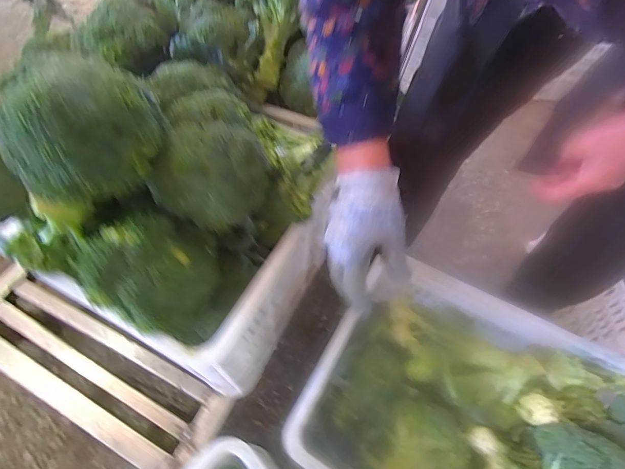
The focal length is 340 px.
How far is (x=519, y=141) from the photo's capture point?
107.2 cm

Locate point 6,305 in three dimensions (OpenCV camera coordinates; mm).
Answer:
(-630, 147, 657)

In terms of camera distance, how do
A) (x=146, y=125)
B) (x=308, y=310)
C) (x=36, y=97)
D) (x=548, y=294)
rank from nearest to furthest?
(x=36, y=97) → (x=146, y=125) → (x=548, y=294) → (x=308, y=310)

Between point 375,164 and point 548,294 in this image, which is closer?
point 375,164

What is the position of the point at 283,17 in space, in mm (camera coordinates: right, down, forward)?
(-44, -318, 509)

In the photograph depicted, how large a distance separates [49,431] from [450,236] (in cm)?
111.5

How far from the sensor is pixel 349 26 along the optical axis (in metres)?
0.306

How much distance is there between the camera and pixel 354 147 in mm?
337

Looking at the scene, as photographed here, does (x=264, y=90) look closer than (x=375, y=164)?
No

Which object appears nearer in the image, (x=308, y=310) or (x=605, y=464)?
(x=605, y=464)

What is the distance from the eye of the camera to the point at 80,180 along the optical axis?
0.284 meters

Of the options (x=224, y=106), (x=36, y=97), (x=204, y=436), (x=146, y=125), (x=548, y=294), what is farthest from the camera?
(x=548, y=294)

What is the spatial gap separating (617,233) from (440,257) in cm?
42.4

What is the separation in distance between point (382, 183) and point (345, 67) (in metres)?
0.110

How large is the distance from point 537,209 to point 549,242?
273 mm

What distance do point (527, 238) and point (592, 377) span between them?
47.1cm

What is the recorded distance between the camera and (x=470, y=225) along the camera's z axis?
3.420ft

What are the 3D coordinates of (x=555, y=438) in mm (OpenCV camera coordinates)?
(325, 276, 483)

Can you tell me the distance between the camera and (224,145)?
13.40 inches

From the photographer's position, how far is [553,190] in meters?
0.395

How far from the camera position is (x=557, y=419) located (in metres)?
0.524

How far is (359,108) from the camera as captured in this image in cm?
32.1

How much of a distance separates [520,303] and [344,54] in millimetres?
636
